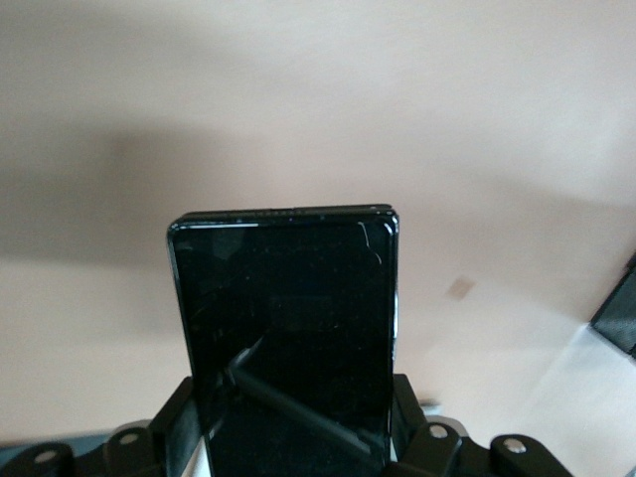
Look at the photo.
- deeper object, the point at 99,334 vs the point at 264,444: point at 99,334
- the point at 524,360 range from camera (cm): 54.8
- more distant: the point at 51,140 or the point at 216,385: point at 51,140
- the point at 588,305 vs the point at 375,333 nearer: point at 375,333
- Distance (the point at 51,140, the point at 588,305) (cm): 63.5
